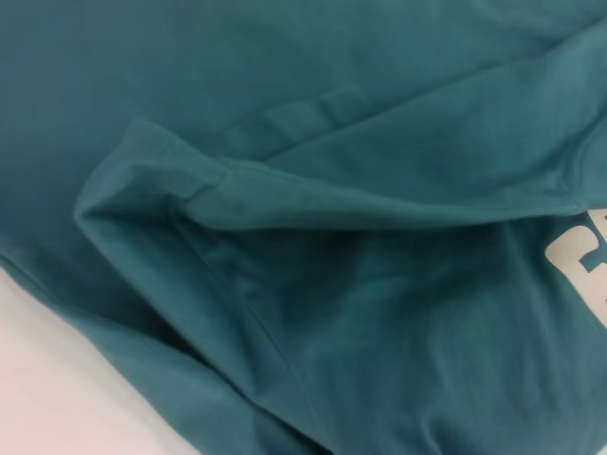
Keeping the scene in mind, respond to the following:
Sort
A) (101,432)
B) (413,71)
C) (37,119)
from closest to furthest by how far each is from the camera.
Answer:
1. (101,432)
2. (37,119)
3. (413,71)

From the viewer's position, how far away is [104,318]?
0.207 m

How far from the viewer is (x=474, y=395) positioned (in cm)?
22.6

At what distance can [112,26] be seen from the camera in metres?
0.279

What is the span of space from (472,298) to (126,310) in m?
0.142

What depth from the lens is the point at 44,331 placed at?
0.207m

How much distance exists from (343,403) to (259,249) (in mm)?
68

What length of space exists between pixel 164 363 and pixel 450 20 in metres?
0.250

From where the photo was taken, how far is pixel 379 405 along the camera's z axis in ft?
0.709

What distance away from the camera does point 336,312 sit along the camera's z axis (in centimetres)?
22.9

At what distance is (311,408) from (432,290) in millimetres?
74

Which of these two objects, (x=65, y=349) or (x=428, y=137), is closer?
(x=65, y=349)

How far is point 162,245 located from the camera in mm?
213

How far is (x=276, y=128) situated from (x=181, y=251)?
8.3 centimetres

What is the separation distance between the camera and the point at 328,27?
0.310 metres

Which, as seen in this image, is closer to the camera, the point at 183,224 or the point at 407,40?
the point at 183,224

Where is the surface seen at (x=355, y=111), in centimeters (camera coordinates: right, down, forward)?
(2.9, -5.9, 28.6)

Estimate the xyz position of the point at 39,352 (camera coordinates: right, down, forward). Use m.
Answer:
(-0.090, 0.042, 0.203)

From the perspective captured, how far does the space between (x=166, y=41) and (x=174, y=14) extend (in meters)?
0.018

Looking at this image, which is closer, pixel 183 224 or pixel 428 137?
pixel 183 224

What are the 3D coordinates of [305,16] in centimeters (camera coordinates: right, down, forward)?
(0.5, -11.4, 31.0)

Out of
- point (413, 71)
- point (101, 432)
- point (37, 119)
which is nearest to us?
point (101, 432)

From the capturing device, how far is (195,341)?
0.207 meters
